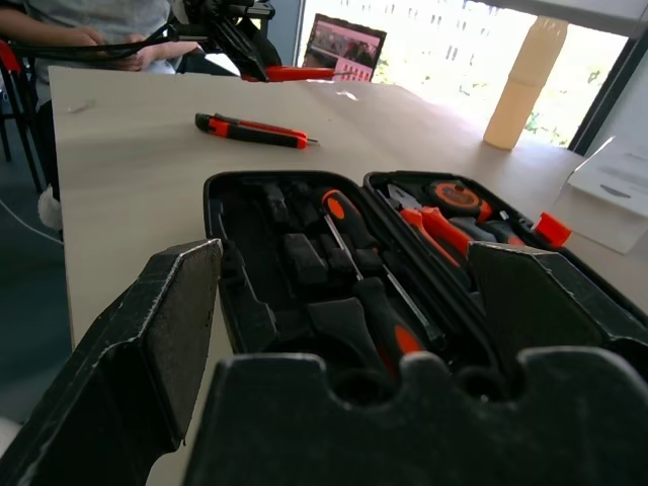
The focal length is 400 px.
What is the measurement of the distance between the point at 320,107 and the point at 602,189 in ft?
1.333

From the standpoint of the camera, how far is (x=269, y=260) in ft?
0.910

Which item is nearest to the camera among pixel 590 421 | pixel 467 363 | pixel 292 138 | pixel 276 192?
pixel 590 421

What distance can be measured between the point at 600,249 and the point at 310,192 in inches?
11.36

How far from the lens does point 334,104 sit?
669 millimetres

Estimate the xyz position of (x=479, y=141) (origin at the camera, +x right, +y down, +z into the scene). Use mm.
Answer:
(264, -161, 650)

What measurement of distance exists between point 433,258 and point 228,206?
0.166 m

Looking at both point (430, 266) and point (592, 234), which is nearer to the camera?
point (430, 266)

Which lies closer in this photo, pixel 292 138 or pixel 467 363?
pixel 467 363

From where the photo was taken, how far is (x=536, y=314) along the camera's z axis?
71 millimetres

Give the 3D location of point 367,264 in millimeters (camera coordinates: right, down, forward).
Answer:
(34, 17, 274)

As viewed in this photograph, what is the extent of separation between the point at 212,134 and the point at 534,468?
47.6 centimetres

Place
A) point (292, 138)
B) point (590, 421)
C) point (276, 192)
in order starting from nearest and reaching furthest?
point (590, 421)
point (276, 192)
point (292, 138)

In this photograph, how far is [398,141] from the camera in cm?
56.7

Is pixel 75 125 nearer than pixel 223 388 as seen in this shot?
No

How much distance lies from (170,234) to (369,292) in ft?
0.511

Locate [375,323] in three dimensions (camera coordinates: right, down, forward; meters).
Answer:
(0.033, 0.049, 0.232)

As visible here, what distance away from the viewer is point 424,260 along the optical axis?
0.275 meters

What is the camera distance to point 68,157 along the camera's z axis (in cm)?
37.0

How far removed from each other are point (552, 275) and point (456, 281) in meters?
0.196

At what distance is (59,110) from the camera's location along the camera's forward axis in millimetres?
450

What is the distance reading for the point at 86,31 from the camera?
988 mm

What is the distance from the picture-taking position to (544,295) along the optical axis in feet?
0.227
